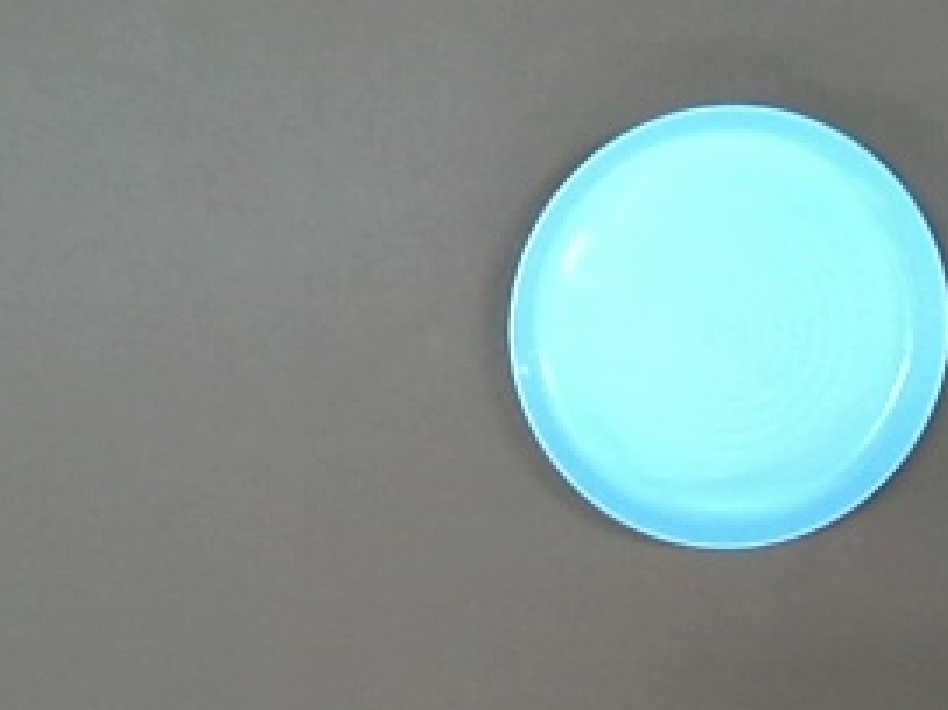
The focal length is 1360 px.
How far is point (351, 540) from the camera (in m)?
0.617
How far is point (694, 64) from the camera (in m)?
0.571
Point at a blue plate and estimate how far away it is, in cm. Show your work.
Pixel: (729, 323)
Endpoints: (731, 106), (731, 547)
Size in the image = 547 - 106 = 441 px
Actual size: about 18.5 cm
Depth = focal length * actual size / size in the image = 1360 * 18.5 / 441 = 57.1 cm
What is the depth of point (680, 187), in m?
0.572
